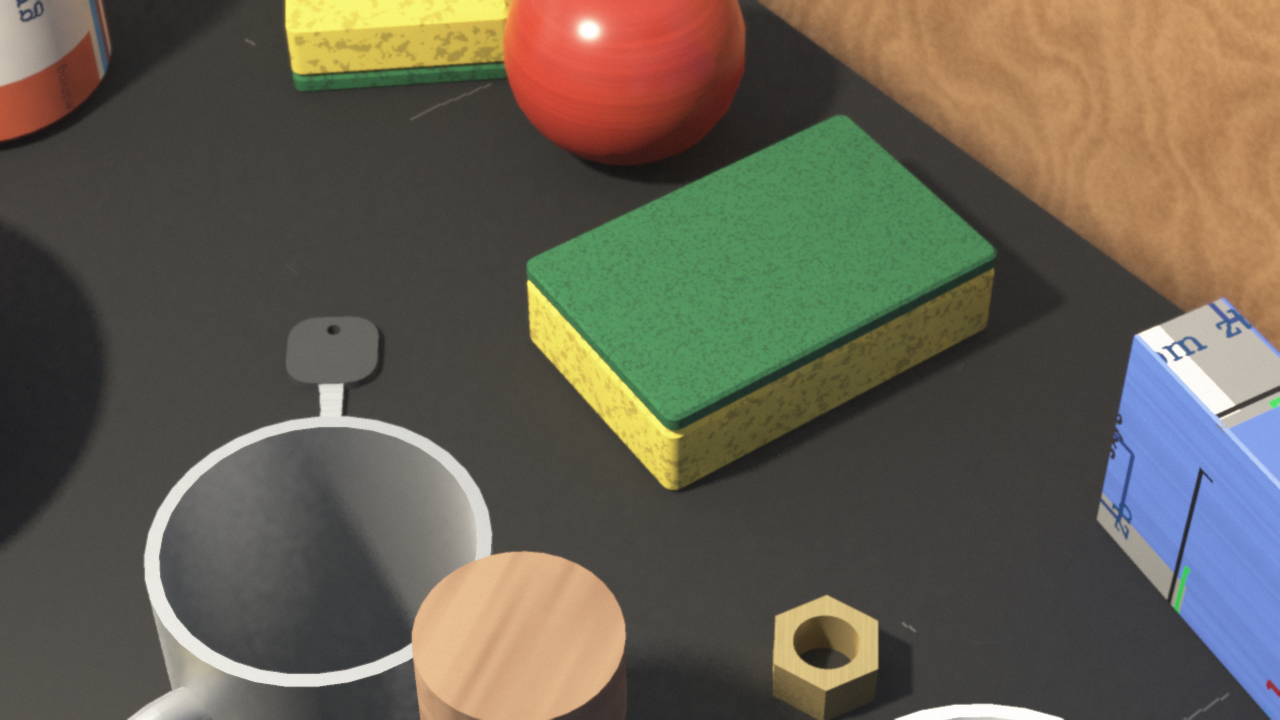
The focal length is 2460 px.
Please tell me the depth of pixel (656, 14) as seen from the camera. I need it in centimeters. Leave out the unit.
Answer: 70.7
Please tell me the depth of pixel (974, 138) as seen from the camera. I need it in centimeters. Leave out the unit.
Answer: 120.9
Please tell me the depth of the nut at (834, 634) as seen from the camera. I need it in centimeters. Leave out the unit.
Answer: 62.3
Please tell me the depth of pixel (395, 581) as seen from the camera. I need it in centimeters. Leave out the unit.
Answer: 56.5
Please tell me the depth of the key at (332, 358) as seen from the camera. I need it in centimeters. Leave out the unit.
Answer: 69.5
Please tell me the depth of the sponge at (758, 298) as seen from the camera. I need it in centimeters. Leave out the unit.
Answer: 67.1
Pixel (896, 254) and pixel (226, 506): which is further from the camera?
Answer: pixel (896, 254)
